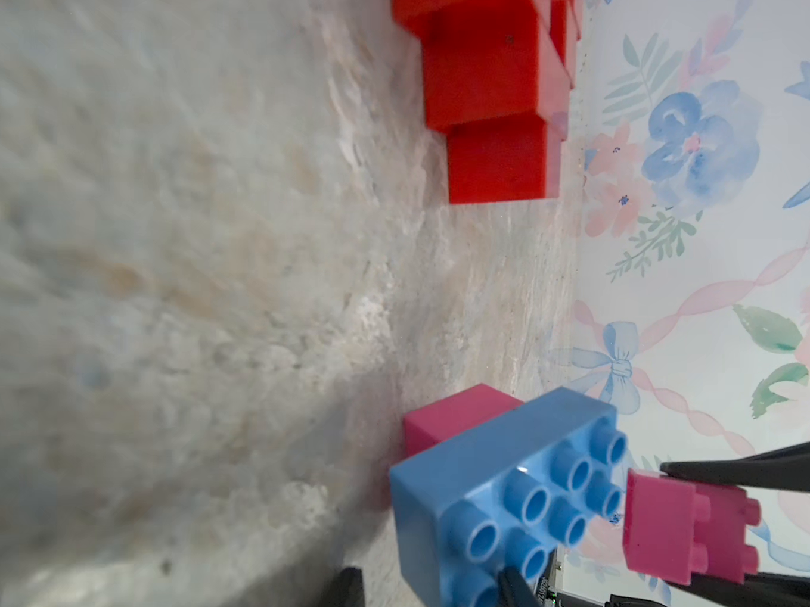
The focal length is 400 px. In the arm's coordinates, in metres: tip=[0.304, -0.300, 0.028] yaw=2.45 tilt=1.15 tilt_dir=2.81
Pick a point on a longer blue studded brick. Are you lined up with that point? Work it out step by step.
Longer blue studded brick: at (500, 494)
Going straight down, the gripper lands at: (369, 562)
Offset right in the image ≈ 0.000 m
Offset up in the image ≈ 0.023 m
Image right, in the arm's axes = (cos(yaw), sin(yaw)) = (cos(2.45), sin(2.45)) = (-0.770, 0.638)
Image up, in the arm's axes = (-sin(yaw), cos(yaw)) = (-0.638, -0.770)
Move = offset right × image right + offset up × image up = 0.000 × (-0.770, 0.638) + 0.023 × (-0.638, -0.770) = (-0.015, -0.018) m
New position = tip + move = (0.304, -0.300) + (-0.015, -0.018) = (0.289, -0.318) m
Distance to move = √((-0.015)² + (-0.018)²) = 0.023 m
Lined up (within 0.02 m)? 0.023 ≥ 0.02, so no
